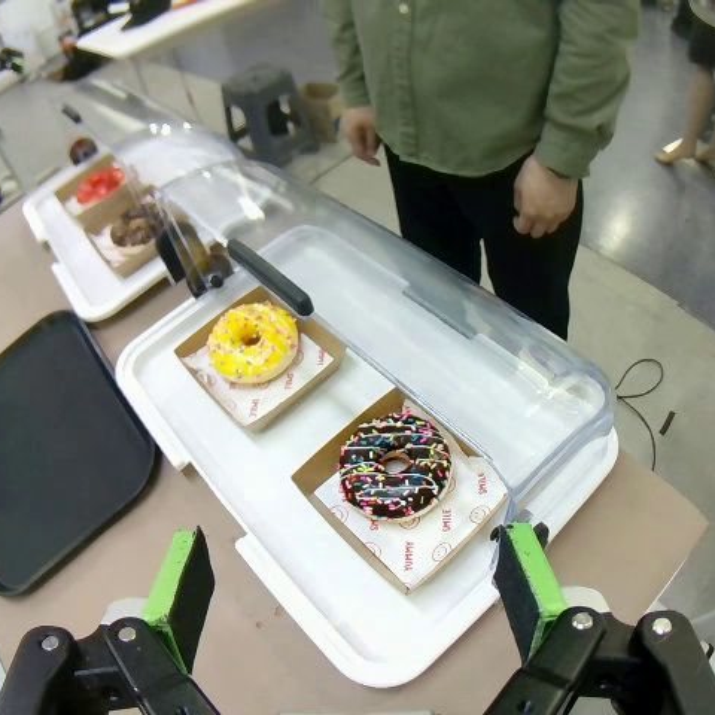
<question>Suppose the frame were flipped horizontally; would the multicoloured-sprinkle donut at [405, 440] then be rightward of the yellow donut at [253, 341]?</question>
<answer>No</answer>
<question>Which side of centre, right or left, is the only one the tray at [48, 447] is present in?</question>
<answer>Left</answer>
<question>If this photo were rotated 360 degrees, which side would the tray at [48, 447] be on, right or left?</question>
<answer>Left</answer>
<question>If someone looked at this image through the back of the sheet, on which side of the yellow donut at [253, 341] would they see the multicoloured-sprinkle donut at [405, 440], left or right?</question>
<answer>Left</answer>
